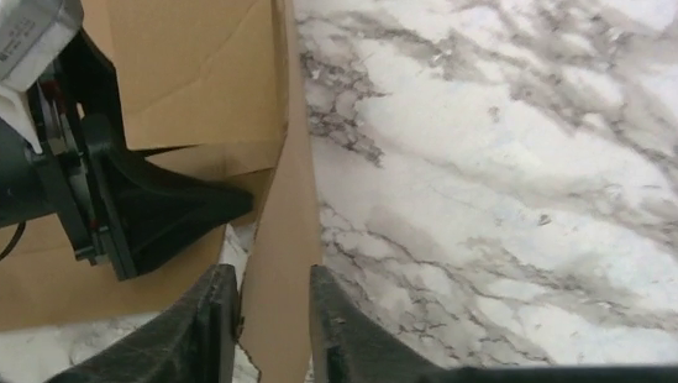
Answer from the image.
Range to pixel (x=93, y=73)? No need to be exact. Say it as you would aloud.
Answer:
Twenty-seven centimetres.
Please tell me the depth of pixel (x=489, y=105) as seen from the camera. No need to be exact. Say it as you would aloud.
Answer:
Thirty-seven centimetres.
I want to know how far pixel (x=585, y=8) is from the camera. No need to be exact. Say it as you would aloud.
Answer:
Forty centimetres.
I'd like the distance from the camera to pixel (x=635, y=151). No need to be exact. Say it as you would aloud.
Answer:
Thirty-four centimetres.
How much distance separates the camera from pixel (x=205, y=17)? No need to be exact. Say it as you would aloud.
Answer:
Eighteen centimetres.
